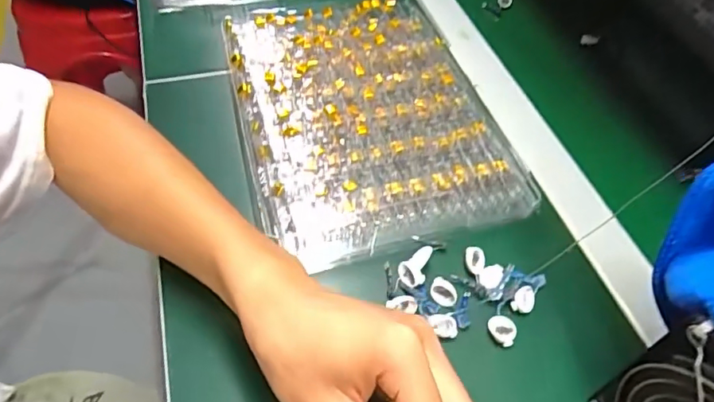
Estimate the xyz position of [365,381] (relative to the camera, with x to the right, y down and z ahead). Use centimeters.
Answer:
(0.4, 8.3, 23.8)

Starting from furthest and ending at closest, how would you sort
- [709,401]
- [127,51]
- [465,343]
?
1. [127,51]
2. [465,343]
3. [709,401]

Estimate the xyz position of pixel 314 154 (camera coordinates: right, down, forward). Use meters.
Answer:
(-0.032, -0.036, 0.393)

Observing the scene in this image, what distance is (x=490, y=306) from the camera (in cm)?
34.2

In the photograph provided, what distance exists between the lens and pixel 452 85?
44.1cm

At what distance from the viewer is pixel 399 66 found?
0.456m

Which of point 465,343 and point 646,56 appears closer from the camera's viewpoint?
point 465,343

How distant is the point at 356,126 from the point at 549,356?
217mm

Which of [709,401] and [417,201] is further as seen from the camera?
[417,201]

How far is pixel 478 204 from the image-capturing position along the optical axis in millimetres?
384

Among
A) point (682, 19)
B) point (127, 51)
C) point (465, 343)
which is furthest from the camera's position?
point (682, 19)

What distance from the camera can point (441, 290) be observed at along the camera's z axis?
343 mm

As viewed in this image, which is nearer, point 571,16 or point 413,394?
point 413,394

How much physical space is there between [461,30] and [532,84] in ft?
0.502

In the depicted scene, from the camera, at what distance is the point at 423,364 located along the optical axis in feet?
0.747

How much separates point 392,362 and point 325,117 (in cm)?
23.4

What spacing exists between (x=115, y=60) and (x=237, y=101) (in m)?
0.134

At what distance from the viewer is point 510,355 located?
329 mm

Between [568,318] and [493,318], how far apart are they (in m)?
0.058

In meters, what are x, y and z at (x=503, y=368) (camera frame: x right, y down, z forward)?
(0.093, 0.105, 0.324)

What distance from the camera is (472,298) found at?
1.133ft

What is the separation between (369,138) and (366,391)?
8.44 inches

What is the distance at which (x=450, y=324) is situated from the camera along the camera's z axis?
331 millimetres
